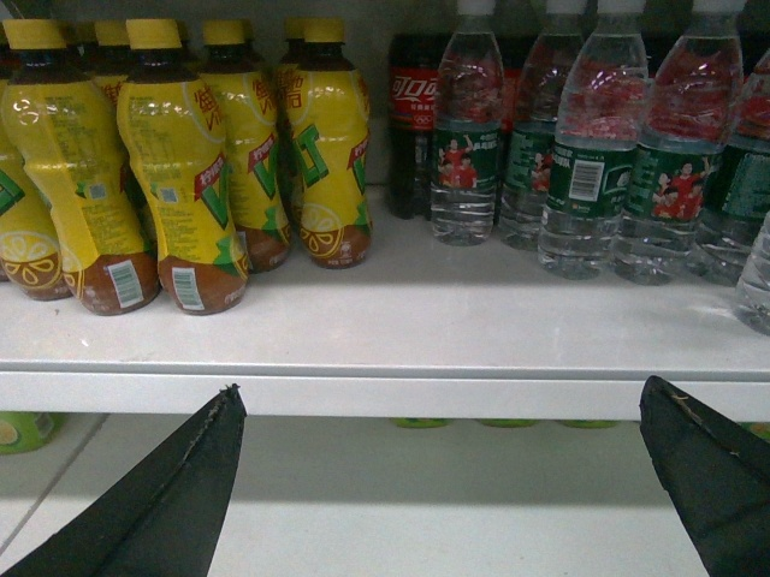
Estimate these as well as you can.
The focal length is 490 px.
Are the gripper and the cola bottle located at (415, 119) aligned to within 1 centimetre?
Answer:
no
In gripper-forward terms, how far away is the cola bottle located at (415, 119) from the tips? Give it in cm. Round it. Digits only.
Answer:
44
